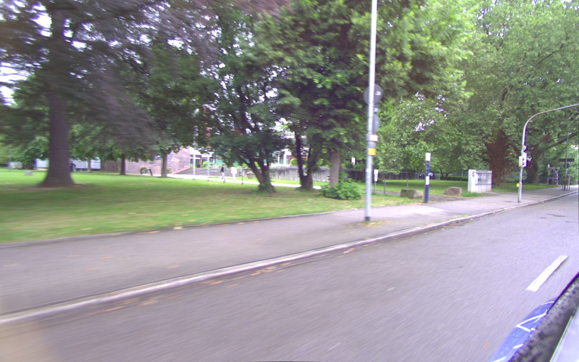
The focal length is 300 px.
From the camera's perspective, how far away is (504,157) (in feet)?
99.8

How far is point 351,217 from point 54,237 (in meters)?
7.65

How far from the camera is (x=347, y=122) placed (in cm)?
1374

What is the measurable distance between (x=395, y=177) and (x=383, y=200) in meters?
38.1

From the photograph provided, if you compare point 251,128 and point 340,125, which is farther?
point 251,128

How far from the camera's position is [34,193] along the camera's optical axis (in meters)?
12.4

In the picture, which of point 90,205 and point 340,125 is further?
point 340,125

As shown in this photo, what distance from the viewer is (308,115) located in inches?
543

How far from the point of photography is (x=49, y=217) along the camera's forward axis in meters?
7.50

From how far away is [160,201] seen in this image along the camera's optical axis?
11.3 metres

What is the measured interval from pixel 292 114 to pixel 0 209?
417 inches

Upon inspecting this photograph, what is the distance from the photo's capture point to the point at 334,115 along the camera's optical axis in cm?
1378

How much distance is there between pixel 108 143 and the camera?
72.2ft

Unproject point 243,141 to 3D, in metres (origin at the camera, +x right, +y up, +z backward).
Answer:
(-1.98, 1.62, -14.09)

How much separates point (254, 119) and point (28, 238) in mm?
10989

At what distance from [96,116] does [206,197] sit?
233 inches

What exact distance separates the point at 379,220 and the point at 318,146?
657 centimetres

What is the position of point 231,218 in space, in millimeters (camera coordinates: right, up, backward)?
(-1495, -1087, -8228)

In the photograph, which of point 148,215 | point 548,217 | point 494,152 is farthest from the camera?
point 494,152

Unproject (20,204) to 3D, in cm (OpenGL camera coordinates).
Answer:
(-839, -84, -949)

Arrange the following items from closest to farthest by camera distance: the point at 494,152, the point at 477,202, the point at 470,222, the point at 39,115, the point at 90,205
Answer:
the point at 90,205, the point at 470,222, the point at 39,115, the point at 477,202, the point at 494,152

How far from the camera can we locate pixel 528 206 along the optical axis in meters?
15.7

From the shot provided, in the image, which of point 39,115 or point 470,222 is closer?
point 470,222
